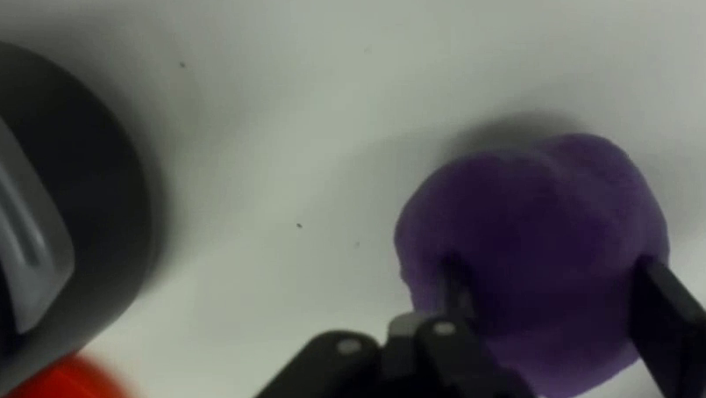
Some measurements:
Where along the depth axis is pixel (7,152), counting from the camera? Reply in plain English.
The camera is separated from pixel (7,152) by 153 mm.
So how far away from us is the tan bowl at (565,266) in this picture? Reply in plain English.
This photo doesn't show any tan bowl.
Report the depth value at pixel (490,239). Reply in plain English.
The camera's distance to pixel (490,239) comes out to 151 mm.
